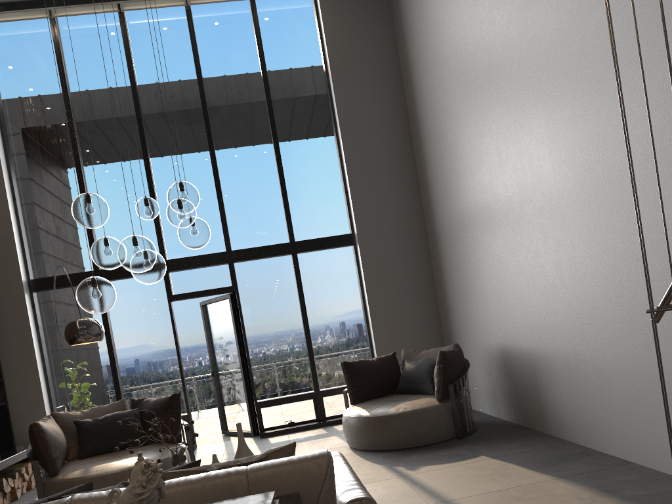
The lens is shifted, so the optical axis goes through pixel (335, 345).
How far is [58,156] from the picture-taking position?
7.46 metres

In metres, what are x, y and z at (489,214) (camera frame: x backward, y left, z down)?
(-5.74, -1.53, -1.31)

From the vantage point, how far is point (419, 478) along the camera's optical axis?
14.8 ft

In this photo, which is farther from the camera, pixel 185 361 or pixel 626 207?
pixel 185 361

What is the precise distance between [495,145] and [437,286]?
8.63 feet

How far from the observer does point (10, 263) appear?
7.14 metres

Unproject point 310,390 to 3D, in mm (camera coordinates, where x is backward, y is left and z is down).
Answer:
(-7902, 357, 614)

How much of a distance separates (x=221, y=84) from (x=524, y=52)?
14.8 ft

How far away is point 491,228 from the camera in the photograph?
573 centimetres

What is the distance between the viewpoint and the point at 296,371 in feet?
25.8

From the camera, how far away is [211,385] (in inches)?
483

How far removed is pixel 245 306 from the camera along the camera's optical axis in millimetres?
7780

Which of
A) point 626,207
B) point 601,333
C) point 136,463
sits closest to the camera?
point 136,463

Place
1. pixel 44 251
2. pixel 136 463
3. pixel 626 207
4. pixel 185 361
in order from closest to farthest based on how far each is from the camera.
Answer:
pixel 136 463, pixel 626 207, pixel 44 251, pixel 185 361

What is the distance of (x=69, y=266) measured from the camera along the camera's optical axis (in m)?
7.49

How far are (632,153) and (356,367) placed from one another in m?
3.67

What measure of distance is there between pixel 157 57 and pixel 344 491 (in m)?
7.27

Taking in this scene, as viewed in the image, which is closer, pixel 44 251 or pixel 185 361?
pixel 44 251

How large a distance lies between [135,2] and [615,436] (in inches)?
299

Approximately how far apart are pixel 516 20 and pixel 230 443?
564 cm

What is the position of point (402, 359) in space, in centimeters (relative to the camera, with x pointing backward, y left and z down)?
(-681, -79, 16)

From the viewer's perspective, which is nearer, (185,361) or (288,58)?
(288,58)

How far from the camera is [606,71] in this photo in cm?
365
